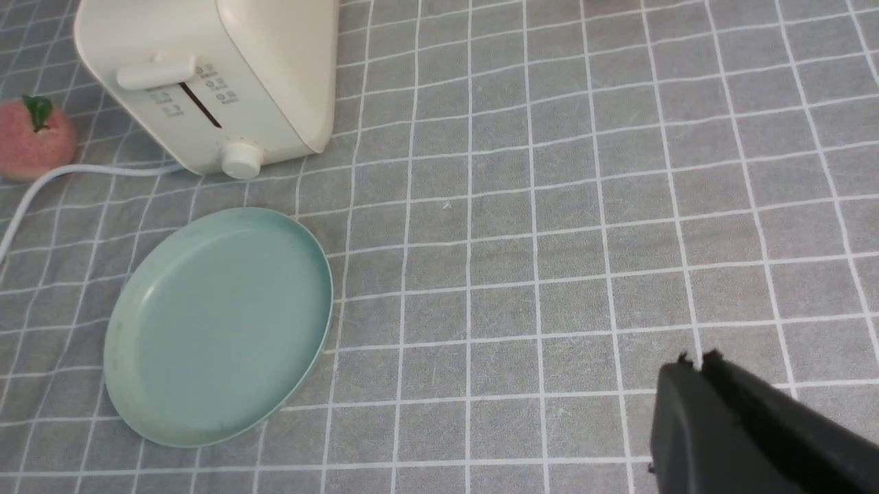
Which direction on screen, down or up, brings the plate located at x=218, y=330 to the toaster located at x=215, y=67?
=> up
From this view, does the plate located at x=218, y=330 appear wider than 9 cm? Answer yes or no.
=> yes
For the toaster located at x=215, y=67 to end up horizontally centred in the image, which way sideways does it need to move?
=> right
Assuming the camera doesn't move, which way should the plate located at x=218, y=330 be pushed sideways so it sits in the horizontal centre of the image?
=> right
